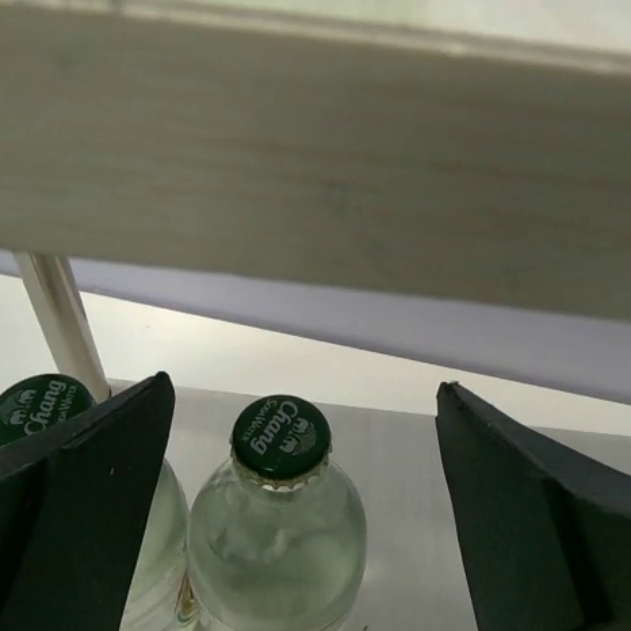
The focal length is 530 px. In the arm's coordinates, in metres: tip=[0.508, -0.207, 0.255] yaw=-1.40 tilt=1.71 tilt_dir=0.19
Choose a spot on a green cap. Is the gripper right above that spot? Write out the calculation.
Green cap: pixel (38, 402)
Going straight down, the gripper lands at: (302, 398)
Gap right in the image ≈ -0.071 m
Gap up in the image ≈ -0.008 m
Image right, in the arm's axes = (cos(yaw), sin(yaw)) = (cos(-1.40), sin(-1.40)) = (0.170, -0.985)
Image up, in the arm's axes = (-sin(yaw), cos(yaw)) = (0.985, 0.170)
Move = gap right · image right + gap up · image up = -0.071 · (0.170, -0.985) + (-0.008) · (0.985, 0.170) = (-0.020, 0.069) m
Target = tip + move = (0.508, -0.207) + (-0.020, 0.069) = (0.488, -0.138) m
Distance to move = √((-0.020)² + 0.069²) = 0.072 m
Lined up (within 0.02 m)? 0.072 ≥ 0.02, so no
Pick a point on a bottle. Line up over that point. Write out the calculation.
Bottle: pixel (276, 528)
Going straight down, the gripper lands at: (302, 398)
Gap right in the image ≈ -0.004 m
Gap up in the image ≈ -0.019 m
Image right, in the arm's axes = (cos(yaw), sin(yaw)) = (cos(-1.40), sin(-1.40)) = (0.170, -0.985)
Image up, in the arm's axes = (-sin(yaw), cos(yaw)) = (0.985, 0.170)
Move = gap right · image right + gap up · image up = -0.004 · (0.170, -0.985) + (-0.019) · (0.985, 0.170) = (-0.019, 0.001) m
Target = tip + move = (0.508, -0.207) + (-0.019, 0.001) = (0.489, -0.206) m
Distance to move = √((-0.019)² + 0.001²) = 0.019 m
Already lined up (within 0.02 m)? 0.019 < 0.02, so yes
